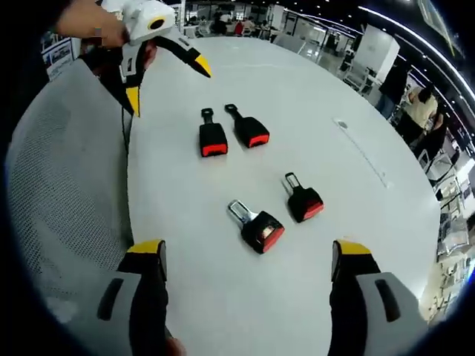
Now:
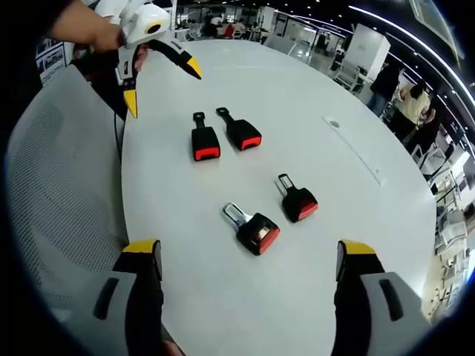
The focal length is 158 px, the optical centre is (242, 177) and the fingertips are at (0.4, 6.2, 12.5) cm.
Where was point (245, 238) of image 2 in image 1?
[250, 236]
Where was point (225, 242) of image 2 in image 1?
[230, 240]
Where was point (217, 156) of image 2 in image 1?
[224, 152]
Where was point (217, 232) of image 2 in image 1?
[222, 229]
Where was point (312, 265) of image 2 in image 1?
[315, 264]
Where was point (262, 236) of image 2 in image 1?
[266, 234]
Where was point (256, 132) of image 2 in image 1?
[264, 130]
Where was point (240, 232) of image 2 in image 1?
[244, 230]
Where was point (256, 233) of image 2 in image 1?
[260, 232]
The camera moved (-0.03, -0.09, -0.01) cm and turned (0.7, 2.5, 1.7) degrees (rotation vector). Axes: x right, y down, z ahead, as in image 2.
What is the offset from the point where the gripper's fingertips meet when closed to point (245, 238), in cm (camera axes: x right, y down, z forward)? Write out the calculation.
Same point in image 1: (250, 236)
Lens distortion: small
With the camera's turn undone = (250, 236) rotated by (-0.7, -2.5, -1.7) degrees = (245, 238)
Parallax in x = 245 − 245 = 0 px, too small to triangulate
Estimated depth ≈ 21.4 cm
Right of the camera ≈ 0.5 cm
Down from the camera ≈ 8.6 cm
From the fingertips = (right, down, depth) − fingertips = (0.5, 8.6, 21.4) − (0.4, 6.2, 12.5) = (0.1, 2.4, 8.9) cm
Would the fingertips close on that exact spot? no
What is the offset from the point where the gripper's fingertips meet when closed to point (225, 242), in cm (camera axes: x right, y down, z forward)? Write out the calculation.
Same point in image 1: (230, 240)
Lens distortion: small
With the camera's turn undone = (230, 240) rotated by (-0.7, -2.5, -1.7) degrees = (225, 243)
Parallax in y = 243 − 242 = 1 px, too small to triangulate
Estimated depth ≈ 22.4 cm
Right of the camera ≈ -2.5 cm
Down from the camera ≈ 9.8 cm
From the fingertips = (right, down, depth) − fingertips = (-2.5, 9.8, 22.4) − (0.4, 6.2, 12.5) = (-2.9, 3.6, 9.9) cm
Would the fingertips close on that exact spot? no
